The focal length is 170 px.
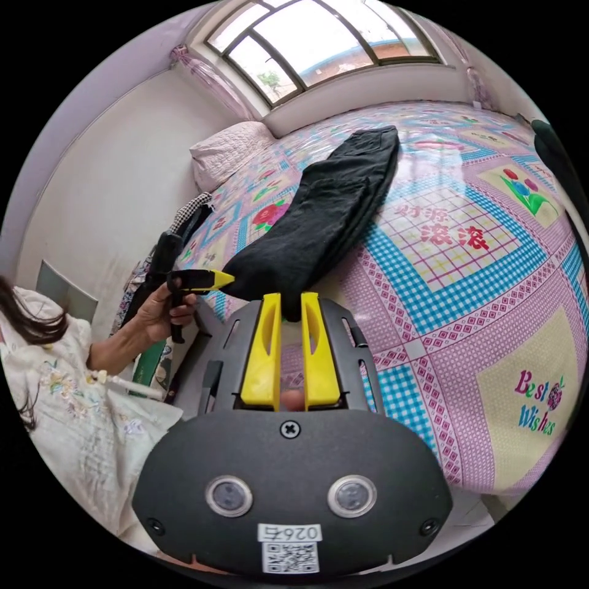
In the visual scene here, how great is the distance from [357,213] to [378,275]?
127 mm

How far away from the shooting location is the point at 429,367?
14.0cm

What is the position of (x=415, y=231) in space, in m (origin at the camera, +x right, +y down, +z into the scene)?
(0.186, -0.105, 0.213)

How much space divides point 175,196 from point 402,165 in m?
2.32

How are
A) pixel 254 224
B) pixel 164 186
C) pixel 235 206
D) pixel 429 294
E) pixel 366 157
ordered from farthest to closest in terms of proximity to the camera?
pixel 164 186 → pixel 235 206 → pixel 254 224 → pixel 366 157 → pixel 429 294

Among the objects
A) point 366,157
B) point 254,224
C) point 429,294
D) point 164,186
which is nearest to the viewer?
point 429,294

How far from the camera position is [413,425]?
4.79 inches

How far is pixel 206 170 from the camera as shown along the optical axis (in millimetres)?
1407

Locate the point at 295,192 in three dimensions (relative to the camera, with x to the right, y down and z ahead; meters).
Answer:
(0.006, -0.328, 0.470)

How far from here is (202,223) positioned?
3.197ft

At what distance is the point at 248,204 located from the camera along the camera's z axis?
64.6 centimetres

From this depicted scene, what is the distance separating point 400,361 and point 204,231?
39.31 inches

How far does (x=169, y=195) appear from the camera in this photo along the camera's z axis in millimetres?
1522

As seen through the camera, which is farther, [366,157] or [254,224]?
[254,224]

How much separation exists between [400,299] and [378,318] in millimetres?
36

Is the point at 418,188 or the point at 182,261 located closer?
the point at 418,188

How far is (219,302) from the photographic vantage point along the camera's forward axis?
39.8 cm

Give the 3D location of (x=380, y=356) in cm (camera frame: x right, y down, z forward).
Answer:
(9.8, 6.4, 17.6)

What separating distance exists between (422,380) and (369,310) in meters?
0.11

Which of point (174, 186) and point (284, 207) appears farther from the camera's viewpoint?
point (174, 186)

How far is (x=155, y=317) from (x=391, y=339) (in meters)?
0.38

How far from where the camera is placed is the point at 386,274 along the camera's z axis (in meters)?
0.21

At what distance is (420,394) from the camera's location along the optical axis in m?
0.13
